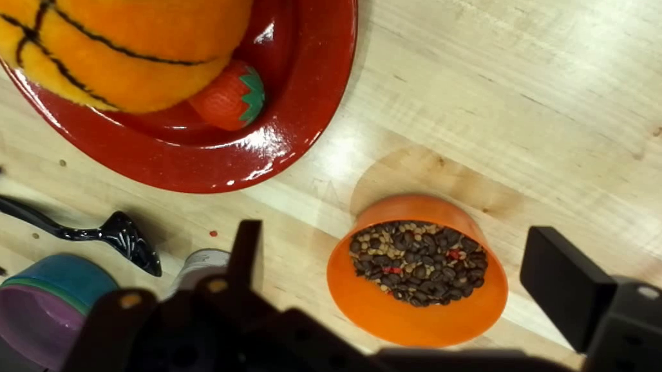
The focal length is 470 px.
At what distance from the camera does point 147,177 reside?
0.344 m

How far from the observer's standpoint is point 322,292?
1.302ft

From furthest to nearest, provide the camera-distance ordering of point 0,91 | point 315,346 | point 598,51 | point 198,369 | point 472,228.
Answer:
point 0,91, point 472,228, point 598,51, point 198,369, point 315,346

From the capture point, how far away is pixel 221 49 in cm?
23.7

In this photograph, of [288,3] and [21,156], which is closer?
[288,3]

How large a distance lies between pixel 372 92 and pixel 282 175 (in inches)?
3.65

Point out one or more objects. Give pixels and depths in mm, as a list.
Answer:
- toy strawberry [229, 96]: 274 mm
- bowl [411, 326]: 338 mm

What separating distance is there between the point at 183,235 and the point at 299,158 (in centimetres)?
15.0

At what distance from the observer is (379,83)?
29.7 centimetres

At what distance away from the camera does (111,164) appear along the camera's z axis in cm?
34.4

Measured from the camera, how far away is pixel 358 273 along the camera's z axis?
0.349 meters

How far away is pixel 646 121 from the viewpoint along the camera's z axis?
0.914ft

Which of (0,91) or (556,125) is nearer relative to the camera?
(556,125)

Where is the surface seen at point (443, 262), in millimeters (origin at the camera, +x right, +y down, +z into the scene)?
(75, 51, 320)

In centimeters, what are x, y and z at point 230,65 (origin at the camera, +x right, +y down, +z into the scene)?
(-5.9, -7.0, 27.5)

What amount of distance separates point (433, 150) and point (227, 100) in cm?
13.6

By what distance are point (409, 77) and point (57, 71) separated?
0.191m

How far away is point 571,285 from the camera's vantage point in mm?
136
